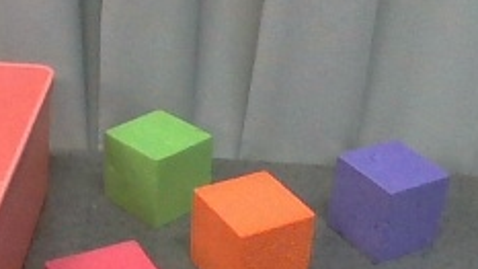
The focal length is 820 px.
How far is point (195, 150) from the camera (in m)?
0.619
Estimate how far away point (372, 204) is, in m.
0.592
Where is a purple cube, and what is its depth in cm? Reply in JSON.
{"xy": [390, 191], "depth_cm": 57.3}
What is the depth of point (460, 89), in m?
0.678
